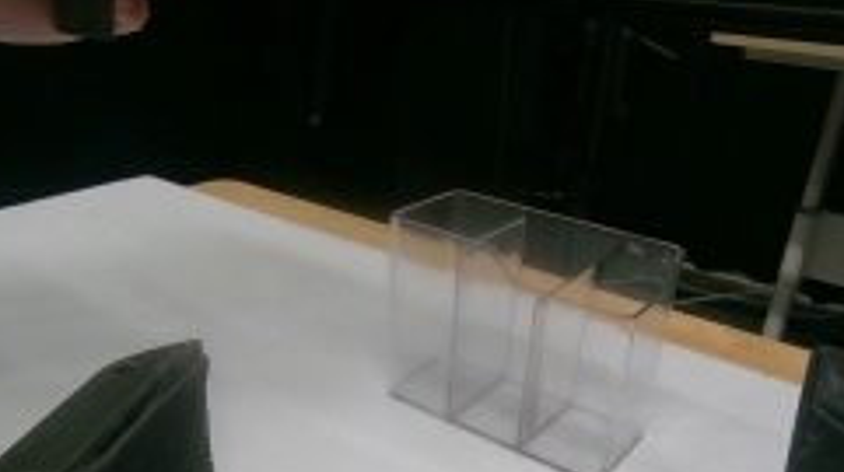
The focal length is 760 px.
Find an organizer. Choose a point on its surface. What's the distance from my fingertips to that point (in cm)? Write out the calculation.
Where the fingertips would meet: at (482, 396), depth ~ 11.2 cm
Organizer: at (530, 291), depth ~ 33.2 cm
Ahead = object depth - fingertip depth = 33.2 - 11.2 = 22.0 cm
Right of the fingertips ~ 3.8 cm
Down from the fingertips ~ -3.3 cm
Distance = sqrt(ahead**2 + right**2 + down**2) = sqrt(22.0**2 + 3.8**2 + (-3.3)**2) = 22.6 cm
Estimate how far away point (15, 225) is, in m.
0.615
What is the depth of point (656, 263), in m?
0.341
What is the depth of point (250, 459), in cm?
35.8
